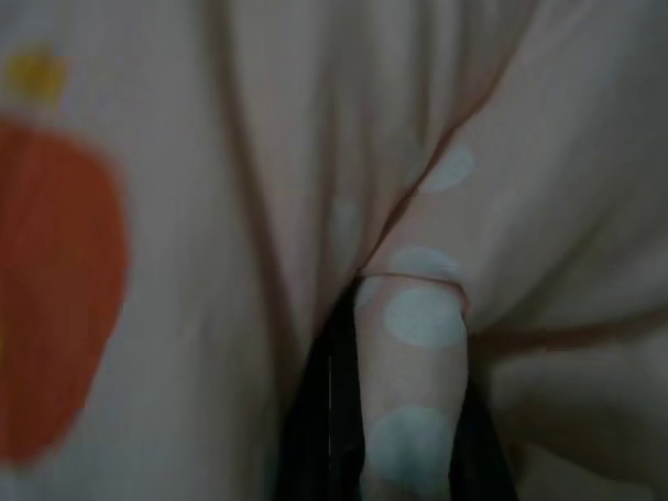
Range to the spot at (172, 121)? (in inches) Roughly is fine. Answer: Around 3 in.
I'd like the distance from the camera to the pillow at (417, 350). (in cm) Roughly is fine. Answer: Around 6 cm.
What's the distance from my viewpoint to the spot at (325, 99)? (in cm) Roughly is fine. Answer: Around 7 cm.
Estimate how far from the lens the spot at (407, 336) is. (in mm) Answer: Around 65 mm.
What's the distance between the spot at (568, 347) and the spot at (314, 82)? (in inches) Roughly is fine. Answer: Around 3 in.
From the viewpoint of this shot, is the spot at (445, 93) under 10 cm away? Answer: Yes.
